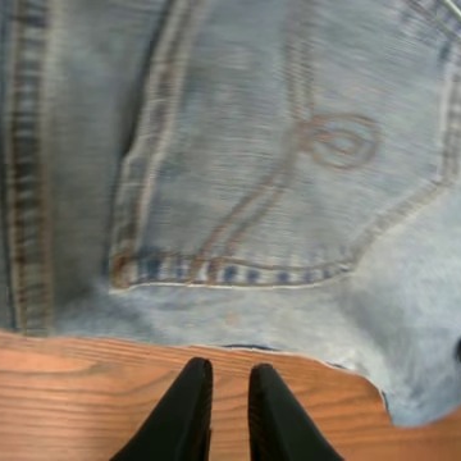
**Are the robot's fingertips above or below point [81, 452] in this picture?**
above

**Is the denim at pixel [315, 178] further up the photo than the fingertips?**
yes

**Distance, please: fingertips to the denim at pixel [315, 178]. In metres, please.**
0.115

